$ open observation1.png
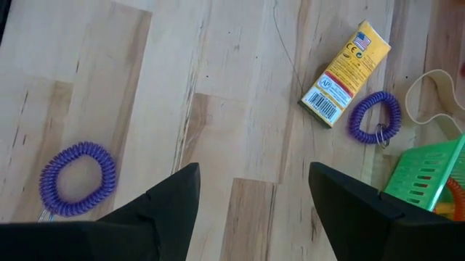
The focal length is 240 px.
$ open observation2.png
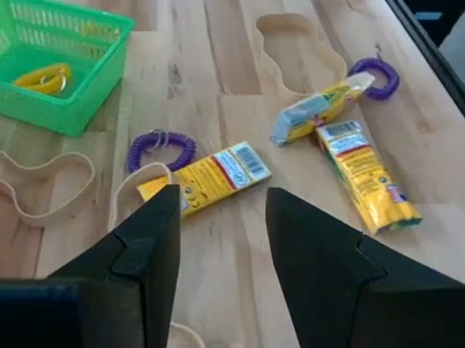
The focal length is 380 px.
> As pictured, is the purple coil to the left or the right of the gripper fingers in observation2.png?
left
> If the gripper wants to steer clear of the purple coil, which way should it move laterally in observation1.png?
right
